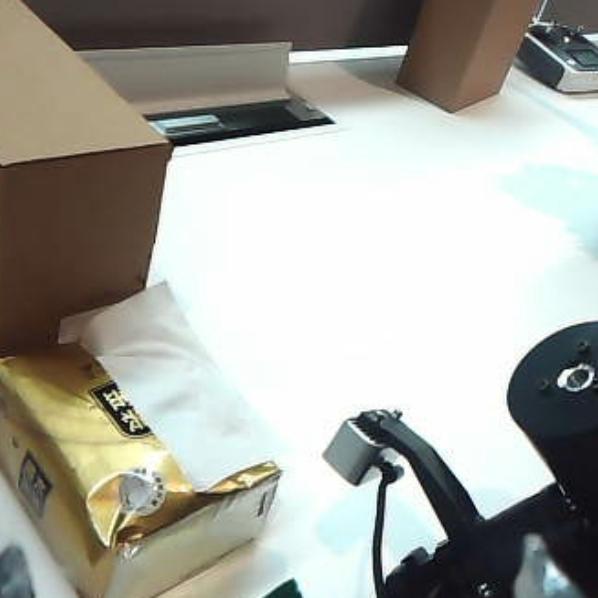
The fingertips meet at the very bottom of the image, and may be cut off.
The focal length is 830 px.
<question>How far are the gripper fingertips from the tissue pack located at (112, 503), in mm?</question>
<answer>About 318 mm</answer>
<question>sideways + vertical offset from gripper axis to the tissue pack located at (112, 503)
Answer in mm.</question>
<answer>Left 105 mm, down 212 mm</answer>
